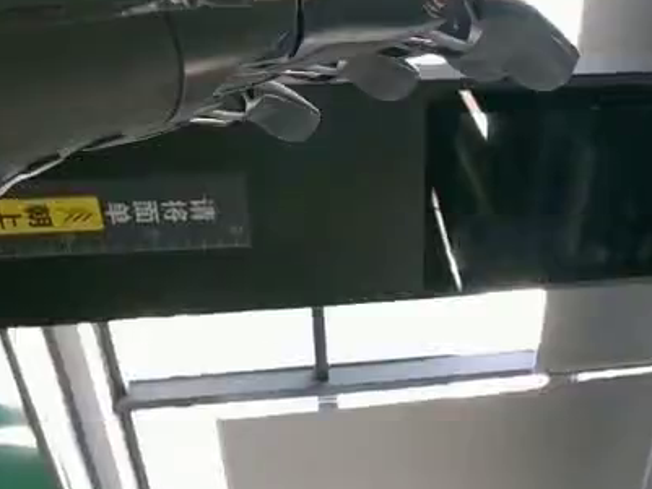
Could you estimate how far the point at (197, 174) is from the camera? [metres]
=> Approximately 0.412 m.
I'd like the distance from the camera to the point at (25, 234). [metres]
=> Approximately 0.426 m.
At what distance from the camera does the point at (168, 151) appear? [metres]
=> Approximately 0.406 m.
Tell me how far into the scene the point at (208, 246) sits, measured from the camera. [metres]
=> Approximately 0.433 m.
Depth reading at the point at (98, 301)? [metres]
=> Approximately 0.447 m.
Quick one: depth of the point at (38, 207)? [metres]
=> Approximately 0.419 m.
